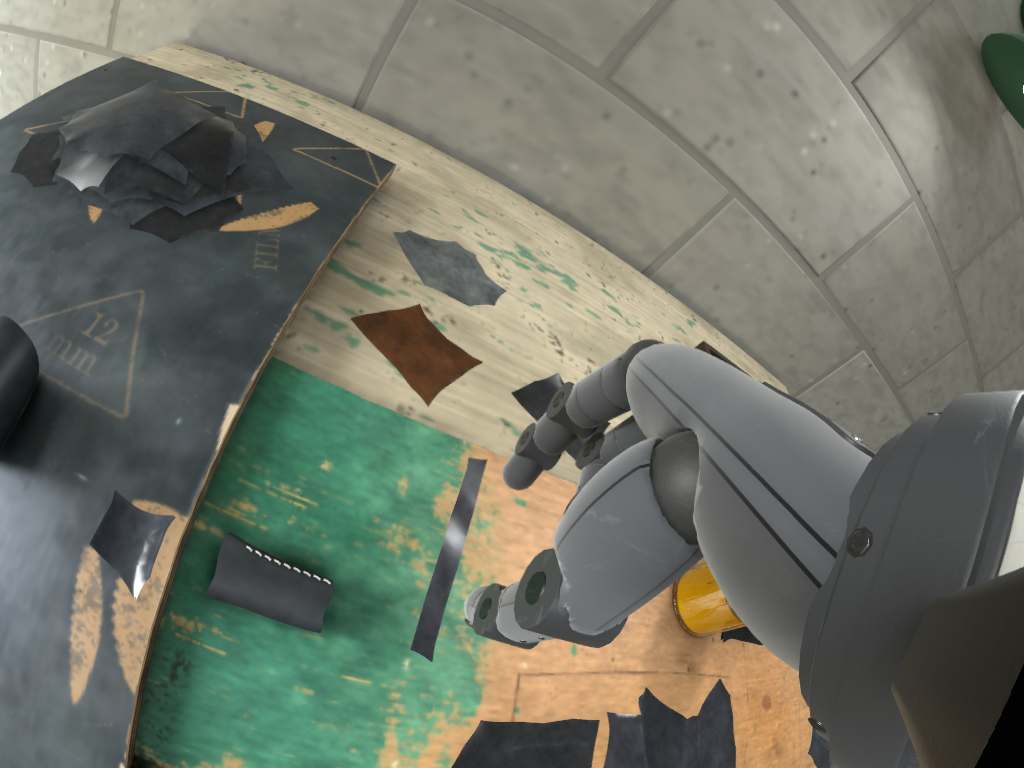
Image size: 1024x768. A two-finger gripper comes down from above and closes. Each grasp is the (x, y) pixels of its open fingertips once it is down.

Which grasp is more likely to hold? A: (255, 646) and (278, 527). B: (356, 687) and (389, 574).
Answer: A

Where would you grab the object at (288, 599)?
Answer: [[259, 642], [283, 538]]

